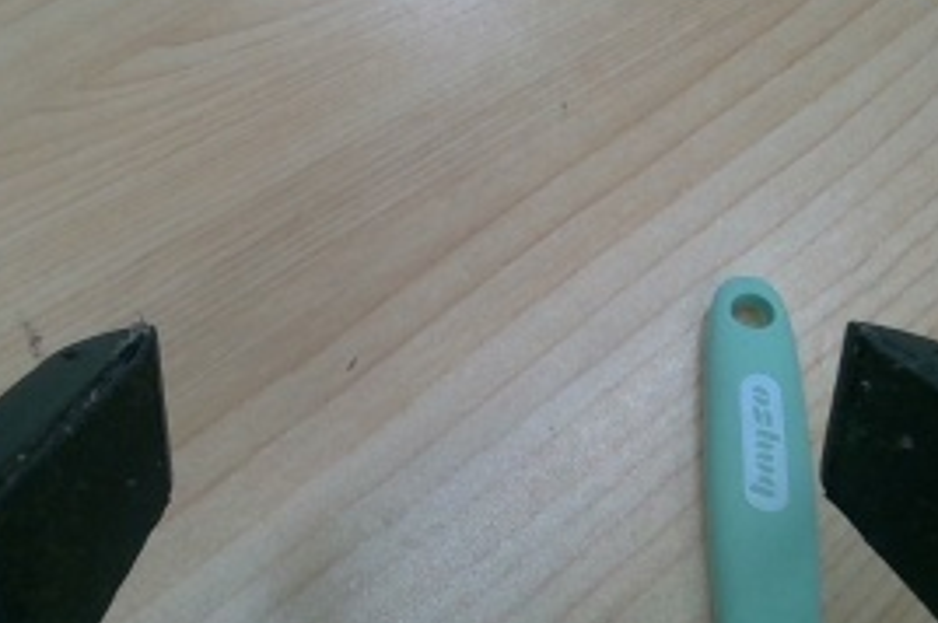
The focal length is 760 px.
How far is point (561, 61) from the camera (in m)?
0.186
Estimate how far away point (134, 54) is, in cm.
20.1
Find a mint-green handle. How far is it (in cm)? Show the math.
Position in the image: (761, 467)
Edges: (709, 511), (814, 504)
Size in pixels = sqrt((814 - 709)**2 + (511 - 504)**2) = 105 px
Actual size ~ 1.7 cm
Depth = focal length * actual size / size in pixels = 760 * 1.7 / 105 = 12.3 cm
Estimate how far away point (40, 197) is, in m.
0.181
